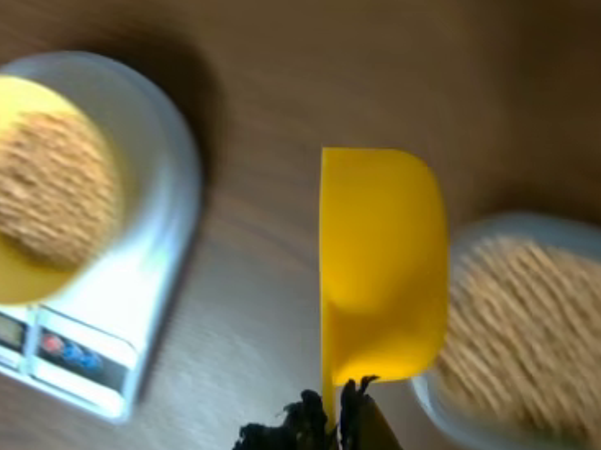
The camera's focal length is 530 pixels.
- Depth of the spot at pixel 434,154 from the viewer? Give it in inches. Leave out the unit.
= 12.6
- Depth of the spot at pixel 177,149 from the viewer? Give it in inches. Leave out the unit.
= 12.5
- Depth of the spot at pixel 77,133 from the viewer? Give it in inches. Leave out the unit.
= 11.5
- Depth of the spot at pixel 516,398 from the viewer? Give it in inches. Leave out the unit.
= 10.8
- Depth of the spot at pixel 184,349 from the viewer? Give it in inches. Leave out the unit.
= 14.0
